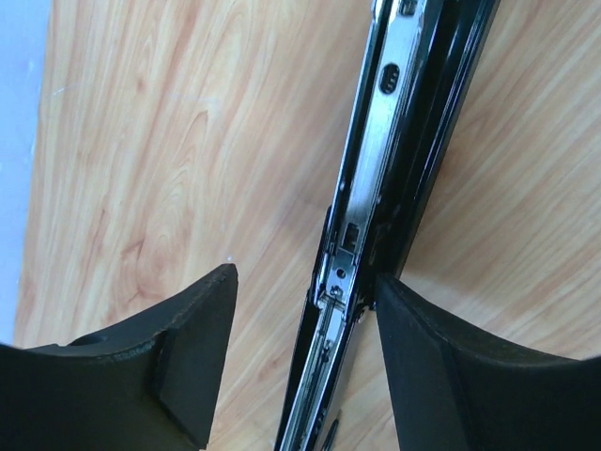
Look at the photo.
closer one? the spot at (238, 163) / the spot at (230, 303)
the spot at (230, 303)
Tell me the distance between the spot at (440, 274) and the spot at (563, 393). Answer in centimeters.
roughly 10.9 cm
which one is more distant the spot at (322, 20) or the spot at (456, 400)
the spot at (322, 20)
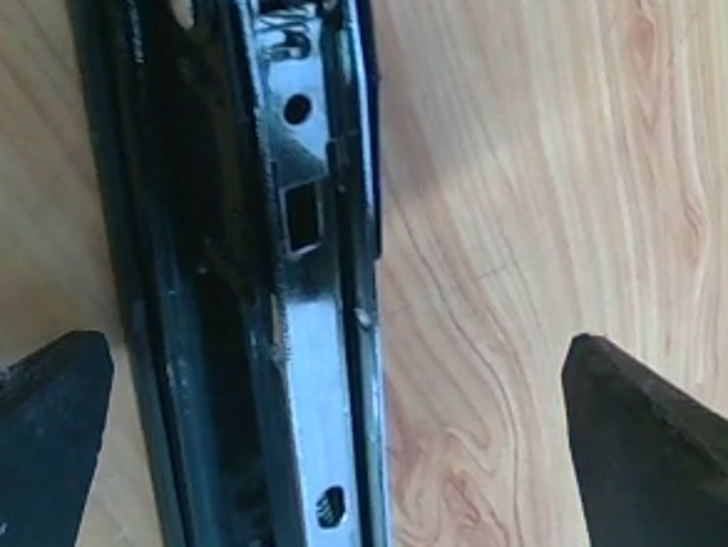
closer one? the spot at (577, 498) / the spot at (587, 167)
the spot at (587, 167)
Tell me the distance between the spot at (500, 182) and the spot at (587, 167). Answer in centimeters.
roughly 2.4 cm
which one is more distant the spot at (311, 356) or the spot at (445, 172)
the spot at (445, 172)
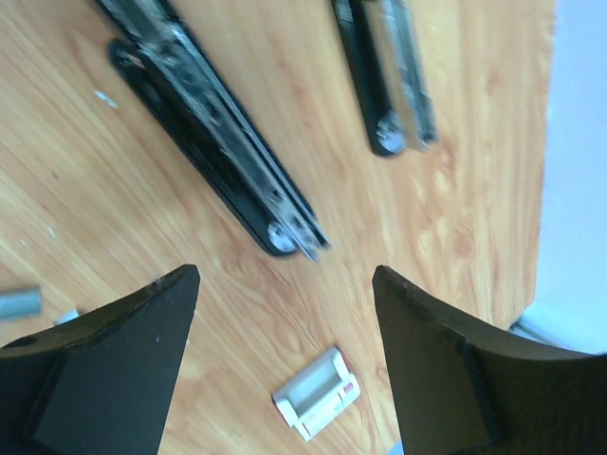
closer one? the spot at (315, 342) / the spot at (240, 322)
the spot at (240, 322)
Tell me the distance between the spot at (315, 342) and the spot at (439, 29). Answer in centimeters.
roughly 25.5 cm
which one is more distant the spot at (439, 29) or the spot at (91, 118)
the spot at (439, 29)
